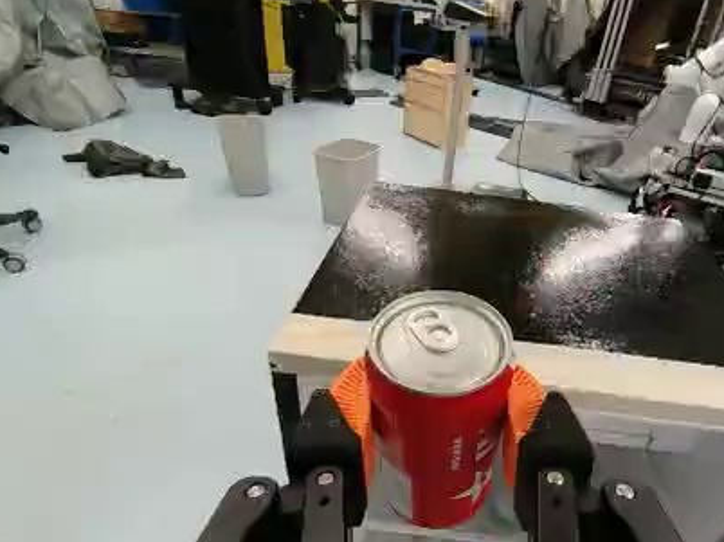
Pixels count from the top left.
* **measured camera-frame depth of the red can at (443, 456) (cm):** 17
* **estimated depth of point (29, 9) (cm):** 348
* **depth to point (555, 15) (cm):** 655
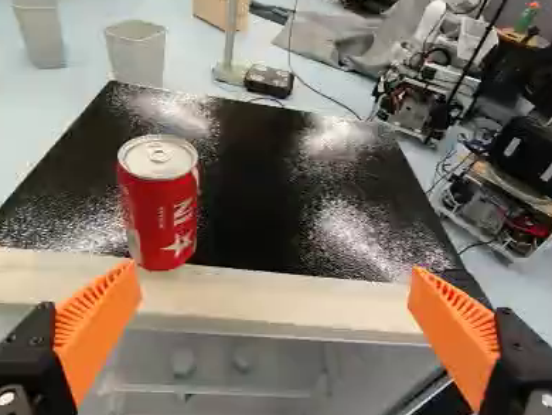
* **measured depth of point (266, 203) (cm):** 40
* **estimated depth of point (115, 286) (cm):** 15
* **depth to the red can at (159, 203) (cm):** 26
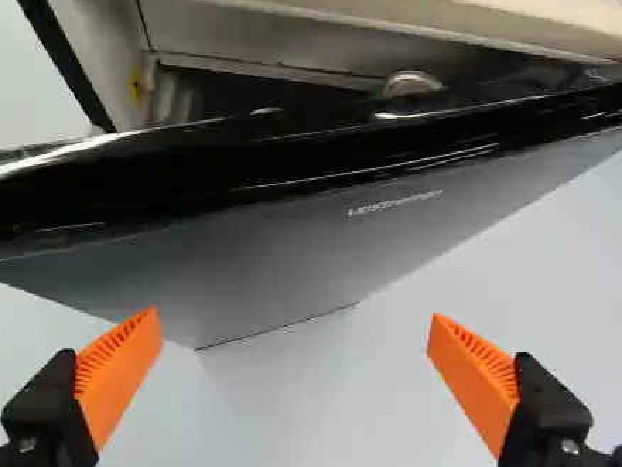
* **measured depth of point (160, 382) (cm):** 79
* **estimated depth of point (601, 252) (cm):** 120
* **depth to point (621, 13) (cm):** 25
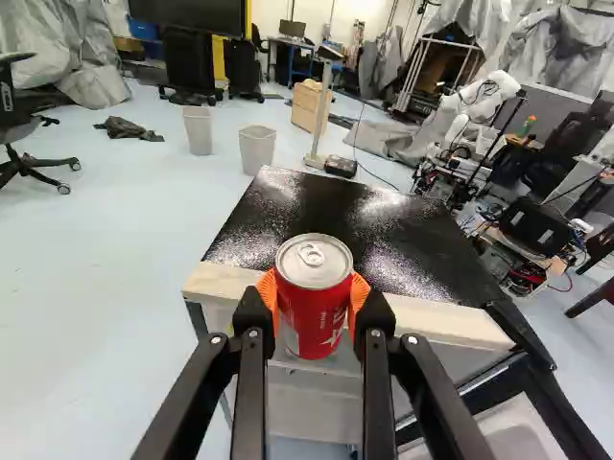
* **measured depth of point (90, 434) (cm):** 70
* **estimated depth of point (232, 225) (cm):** 40
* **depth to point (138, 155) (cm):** 211
